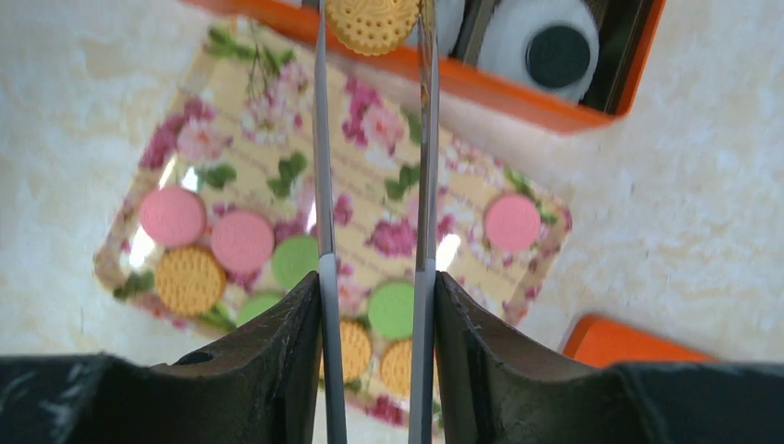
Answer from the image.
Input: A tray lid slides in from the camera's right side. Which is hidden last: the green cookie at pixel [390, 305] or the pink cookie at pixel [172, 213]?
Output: the pink cookie
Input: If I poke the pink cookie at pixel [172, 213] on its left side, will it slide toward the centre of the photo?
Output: yes
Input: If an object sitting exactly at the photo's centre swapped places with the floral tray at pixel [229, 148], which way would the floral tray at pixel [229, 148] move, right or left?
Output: right
